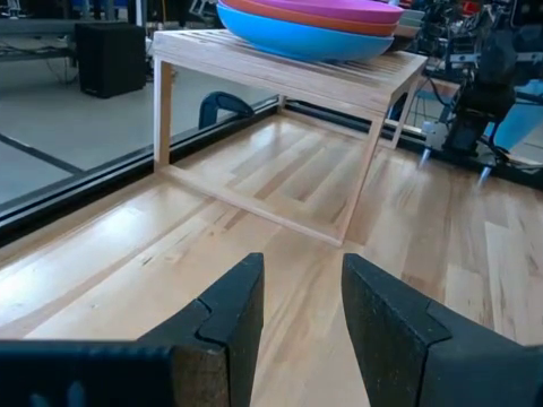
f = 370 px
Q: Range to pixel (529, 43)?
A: 44.4 cm from the camera.
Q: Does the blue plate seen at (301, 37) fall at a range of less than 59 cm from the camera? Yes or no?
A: Yes.
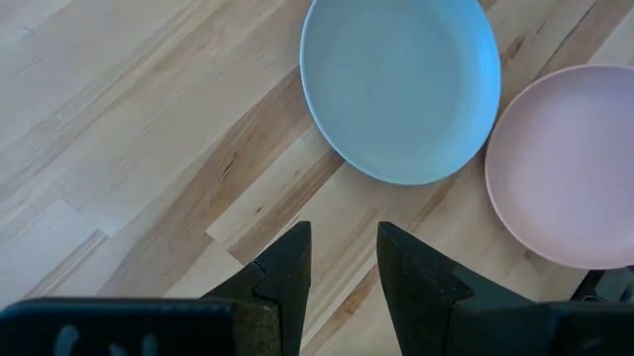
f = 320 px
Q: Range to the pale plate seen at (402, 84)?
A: 30.0 cm from the camera.
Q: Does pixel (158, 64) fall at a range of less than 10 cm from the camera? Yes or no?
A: No.
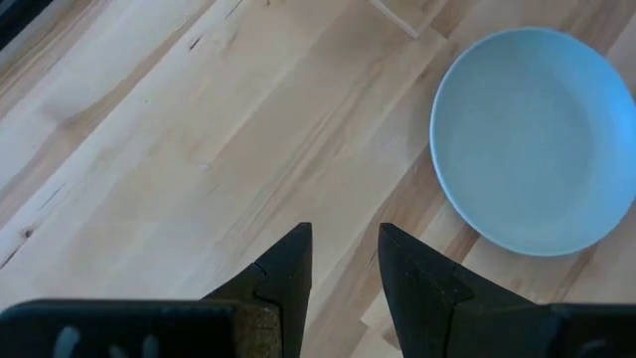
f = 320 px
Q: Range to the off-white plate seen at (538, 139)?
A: 29.9 cm from the camera.
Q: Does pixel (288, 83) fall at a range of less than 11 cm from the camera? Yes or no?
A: No.
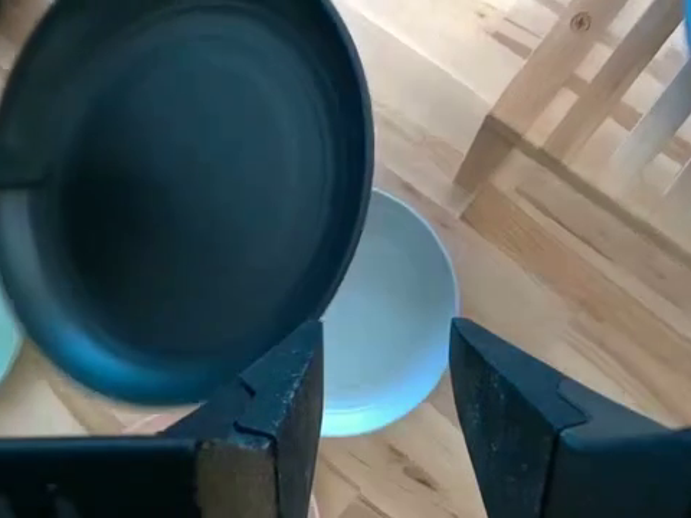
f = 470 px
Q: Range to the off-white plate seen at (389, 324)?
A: 37.8 cm from the camera.
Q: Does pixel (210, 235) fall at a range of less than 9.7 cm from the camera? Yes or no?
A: No.
